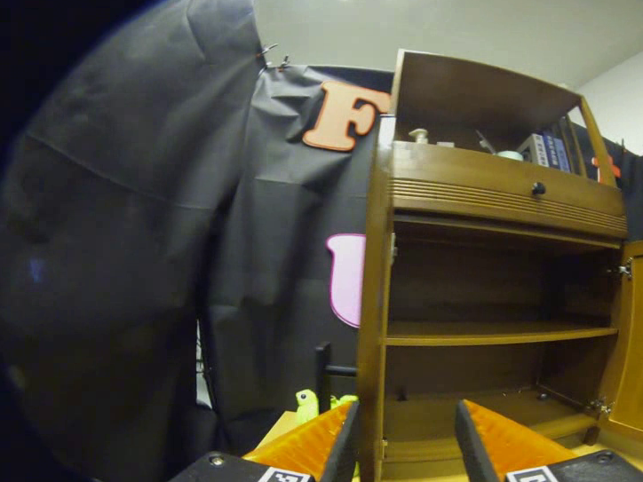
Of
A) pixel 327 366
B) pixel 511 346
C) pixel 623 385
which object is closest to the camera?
pixel 327 366

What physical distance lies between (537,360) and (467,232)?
600 mm

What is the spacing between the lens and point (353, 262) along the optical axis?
777mm

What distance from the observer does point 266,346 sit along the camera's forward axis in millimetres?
701

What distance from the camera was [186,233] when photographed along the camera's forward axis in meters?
0.536

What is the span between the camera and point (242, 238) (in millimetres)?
674

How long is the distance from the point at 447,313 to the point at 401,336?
355 mm

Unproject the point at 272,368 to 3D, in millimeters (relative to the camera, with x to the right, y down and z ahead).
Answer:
(-157, 384, 705)

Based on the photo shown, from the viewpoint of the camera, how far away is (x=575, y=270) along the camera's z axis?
514 mm

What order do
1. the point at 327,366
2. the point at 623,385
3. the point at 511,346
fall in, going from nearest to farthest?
the point at 327,366 < the point at 623,385 < the point at 511,346

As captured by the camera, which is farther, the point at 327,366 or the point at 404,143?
the point at 404,143

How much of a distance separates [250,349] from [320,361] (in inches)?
21.25

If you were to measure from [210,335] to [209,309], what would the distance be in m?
0.067

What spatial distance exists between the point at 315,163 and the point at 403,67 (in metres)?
0.401

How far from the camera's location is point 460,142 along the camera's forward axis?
0.808m

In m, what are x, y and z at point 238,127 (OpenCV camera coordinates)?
(-0.237, -0.335, 0.674)

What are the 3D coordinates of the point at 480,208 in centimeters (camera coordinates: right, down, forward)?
(24.7, -6.7, 40.0)

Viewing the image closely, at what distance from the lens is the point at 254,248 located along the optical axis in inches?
27.37

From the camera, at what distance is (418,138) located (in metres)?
0.675

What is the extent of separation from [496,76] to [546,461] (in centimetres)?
87.1

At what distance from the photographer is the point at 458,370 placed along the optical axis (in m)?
0.658

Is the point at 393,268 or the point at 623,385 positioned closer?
the point at 623,385

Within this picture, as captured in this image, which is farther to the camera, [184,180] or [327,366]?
[184,180]
